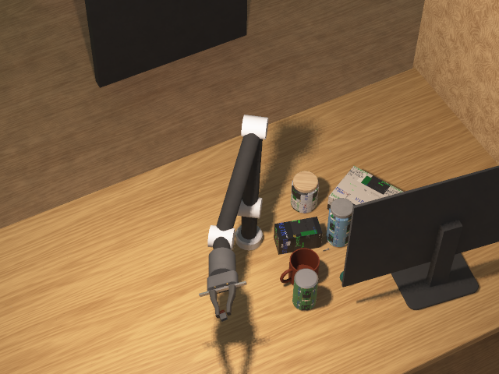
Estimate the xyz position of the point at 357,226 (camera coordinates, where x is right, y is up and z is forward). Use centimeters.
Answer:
(27.5, -10.0, 284.0)

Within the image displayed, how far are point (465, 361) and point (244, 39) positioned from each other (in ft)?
5.661

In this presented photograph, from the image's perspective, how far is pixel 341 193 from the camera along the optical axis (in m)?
3.301

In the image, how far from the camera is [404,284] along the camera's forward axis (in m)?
3.170

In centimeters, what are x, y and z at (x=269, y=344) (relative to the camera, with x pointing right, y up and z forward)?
(5.5, -43.1, 305.6)

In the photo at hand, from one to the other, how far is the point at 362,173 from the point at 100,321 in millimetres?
897

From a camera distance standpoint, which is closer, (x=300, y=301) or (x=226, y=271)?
(x=226, y=271)

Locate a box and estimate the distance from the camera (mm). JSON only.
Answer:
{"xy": [297, 234], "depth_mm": 3196}

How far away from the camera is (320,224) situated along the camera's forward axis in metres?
3.312

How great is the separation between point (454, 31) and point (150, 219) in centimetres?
108.9

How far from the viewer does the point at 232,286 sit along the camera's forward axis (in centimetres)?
282.8

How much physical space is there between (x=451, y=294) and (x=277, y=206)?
0.578 m

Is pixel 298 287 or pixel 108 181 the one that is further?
pixel 108 181

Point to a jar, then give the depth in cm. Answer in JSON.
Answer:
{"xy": [304, 192], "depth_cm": 325.5}

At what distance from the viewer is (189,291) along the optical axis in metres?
3.158

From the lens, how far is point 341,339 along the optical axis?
10.067 ft

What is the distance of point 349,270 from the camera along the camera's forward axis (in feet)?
9.830

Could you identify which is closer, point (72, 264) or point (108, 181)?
point (72, 264)

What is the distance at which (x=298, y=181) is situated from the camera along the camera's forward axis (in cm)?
326.6
